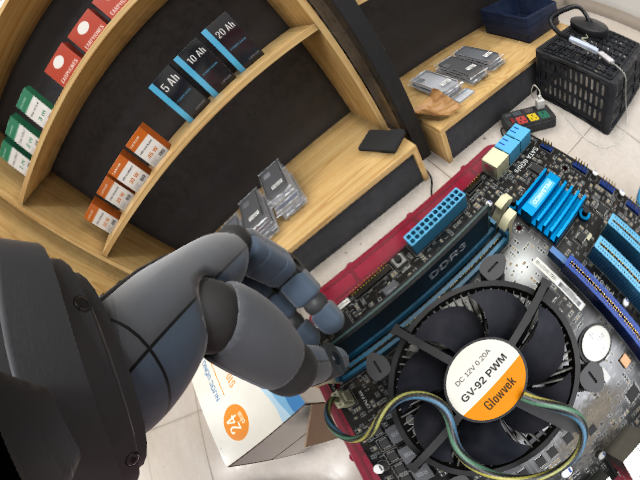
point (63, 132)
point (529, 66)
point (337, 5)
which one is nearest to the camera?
point (337, 5)

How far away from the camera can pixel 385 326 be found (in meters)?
0.15

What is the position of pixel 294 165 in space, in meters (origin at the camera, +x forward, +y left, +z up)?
(0.912, 0.090, 0.264)

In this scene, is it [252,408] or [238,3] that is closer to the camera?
[252,408]

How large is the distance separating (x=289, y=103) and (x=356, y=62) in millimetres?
265

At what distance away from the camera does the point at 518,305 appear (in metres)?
0.09

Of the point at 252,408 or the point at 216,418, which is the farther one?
the point at 216,418

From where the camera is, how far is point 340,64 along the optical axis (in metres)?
0.58

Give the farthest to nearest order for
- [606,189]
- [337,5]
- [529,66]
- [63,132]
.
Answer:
[529,66]
[63,132]
[337,5]
[606,189]

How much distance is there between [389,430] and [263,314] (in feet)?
0.37

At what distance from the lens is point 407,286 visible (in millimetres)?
135

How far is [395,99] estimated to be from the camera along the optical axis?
60.8 centimetres

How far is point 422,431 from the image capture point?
87 mm

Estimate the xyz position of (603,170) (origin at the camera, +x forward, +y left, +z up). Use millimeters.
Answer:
(407, -775, 190)

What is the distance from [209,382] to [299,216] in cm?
50.4

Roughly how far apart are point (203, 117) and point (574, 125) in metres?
1.07

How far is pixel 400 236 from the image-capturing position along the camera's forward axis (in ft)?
0.63

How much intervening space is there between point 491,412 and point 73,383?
0.12 metres

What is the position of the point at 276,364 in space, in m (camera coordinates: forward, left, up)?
(0.075, 0.013, -0.038)

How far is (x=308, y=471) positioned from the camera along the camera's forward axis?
20.11 inches

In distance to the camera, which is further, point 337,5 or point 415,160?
point 415,160

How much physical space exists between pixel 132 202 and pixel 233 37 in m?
0.52

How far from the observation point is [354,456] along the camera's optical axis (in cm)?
13.0
